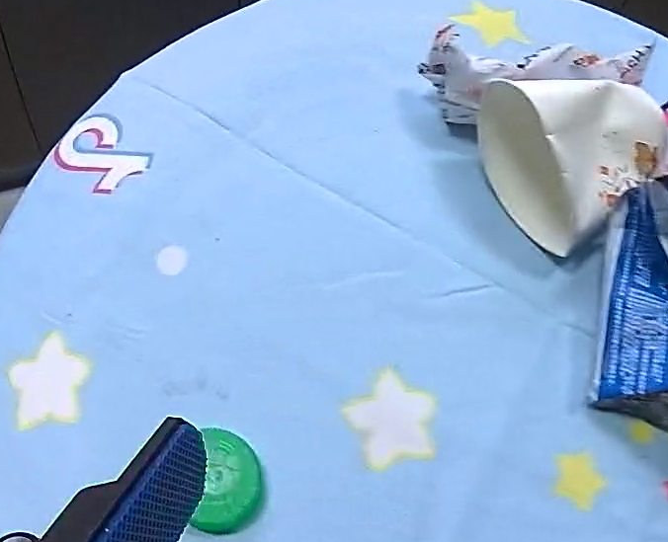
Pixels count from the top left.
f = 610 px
What's the distance from my viewpoint to the crumpled printed wrapper near (467,66), in metres?
0.274 meters

What's the distance from my viewpoint to the point at (41,180), in metres?
0.267 meters

What's the distance from my viewpoint to the point at (244,250), in metres?
0.258 meters

What's the distance from my viewpoint to the squashed white paper cup near (561,170), in metres?
0.240 meters

What's the distance from my viewpoint to the green bottle cap near (225,481), in metres?
0.201 meters

What's the distance from my viewpoint to the point at (548,112), in metres?
0.240 meters

Under 0.1 meters from the camera, the point at (391,285)?
no

Does the point at (494,0) lie farther from the camera than the point at (67,239)?
yes

